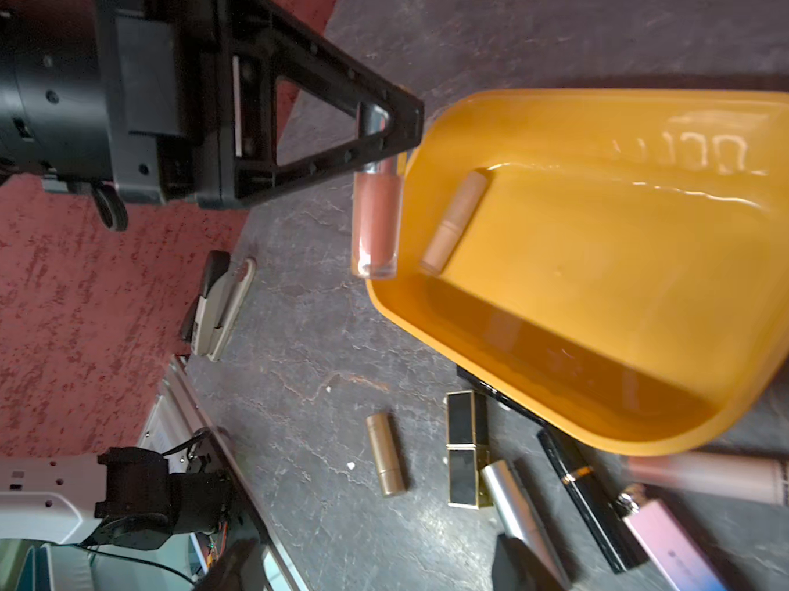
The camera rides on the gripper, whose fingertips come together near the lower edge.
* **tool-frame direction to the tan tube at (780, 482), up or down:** down
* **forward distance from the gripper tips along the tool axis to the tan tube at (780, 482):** 70 mm
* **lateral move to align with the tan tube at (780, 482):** right 184 mm
